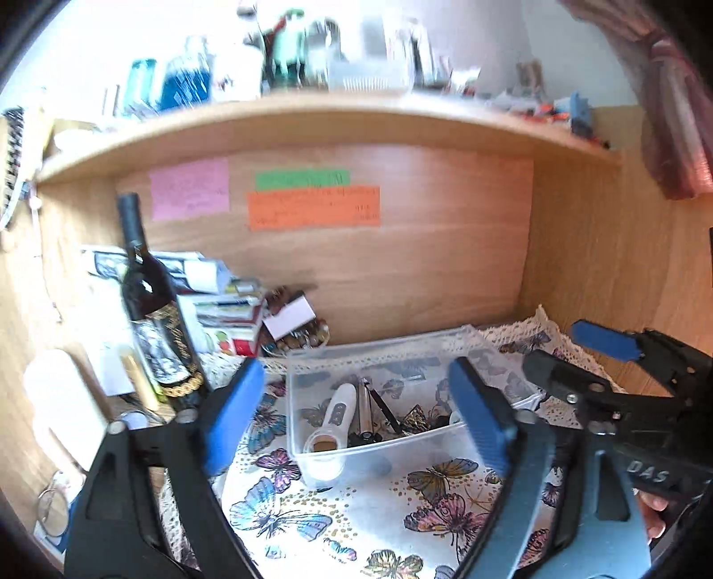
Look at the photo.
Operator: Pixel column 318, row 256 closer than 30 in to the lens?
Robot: yep
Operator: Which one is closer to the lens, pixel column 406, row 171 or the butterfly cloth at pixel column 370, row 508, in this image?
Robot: The butterfly cloth at pixel column 370, row 508 is nearer.
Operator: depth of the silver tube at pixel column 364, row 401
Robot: I'd say 12.3 in.
